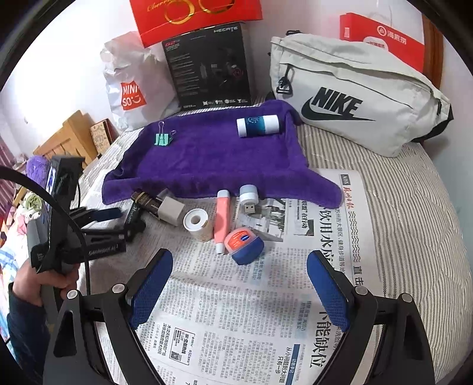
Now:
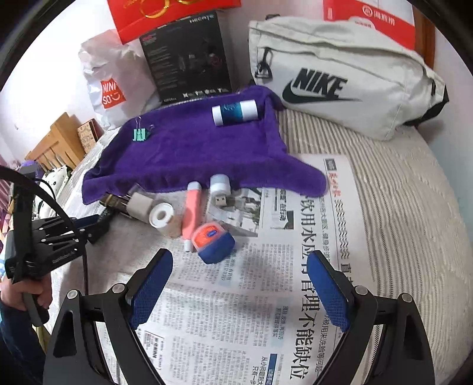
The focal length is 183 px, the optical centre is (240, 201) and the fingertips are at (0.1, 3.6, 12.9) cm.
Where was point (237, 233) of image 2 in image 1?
[265, 237]
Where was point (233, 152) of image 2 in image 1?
[257, 163]
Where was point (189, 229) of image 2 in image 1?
[221, 233]
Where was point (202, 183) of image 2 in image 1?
[230, 192]
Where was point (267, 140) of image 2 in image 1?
[288, 154]
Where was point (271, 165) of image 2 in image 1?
[292, 178]
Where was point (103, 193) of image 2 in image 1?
[127, 194]
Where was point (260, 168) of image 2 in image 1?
[283, 180]
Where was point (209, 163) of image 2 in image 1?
[233, 173]
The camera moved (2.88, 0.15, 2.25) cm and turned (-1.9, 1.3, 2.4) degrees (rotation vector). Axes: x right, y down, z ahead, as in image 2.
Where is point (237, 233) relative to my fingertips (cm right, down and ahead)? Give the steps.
Match in image 1: (265, 237)
Lens distortion: small
Without the rotation = (265, 237) rotated by (1.9, -1.3, -2.4) degrees = (262, 230)
Parallax in x = 262 - 237 = 25 px
Pixels from centre = 262 - 240 = 22 px
Depth = (focal length * move right - pixels from centre * move ahead) / parallax = (183 * 2.88 - 22 * 2.25) / 25 = (527.04 - 49.5) / 25 = 477.54 / 25 = 19.1 cm
Right of the camera = (x - centre x) * depth / focal length = (237 - 240) * 19.1 / 183 = -0.3 cm
Down from the camera = (y - centre y) * depth / focal length = (233 - 201) * 19.1 / 183 = 3.3 cm
Offset = (right, down, depth) - fingertips = (-0.3, 3.3, 19.1) - (0.1, 3.6, 12.9) = (-0.4, -0.3, 6.2) cm
Between the fingers? no
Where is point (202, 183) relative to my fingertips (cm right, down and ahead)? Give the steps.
Match in image 1: (230, 192)
Lens distortion: too large to triangulate
Depth ≈ 22.2 cm
Right of the camera ≈ -4.8 cm
Down from the camera ≈ -2.2 cm
Offset = (right, down, depth) - fingertips = (-4.8, -2.2, 22.2) - (0.1, 3.6, 12.9) = (-4.9, -5.8, 9.3) cm
Between the fingers? no
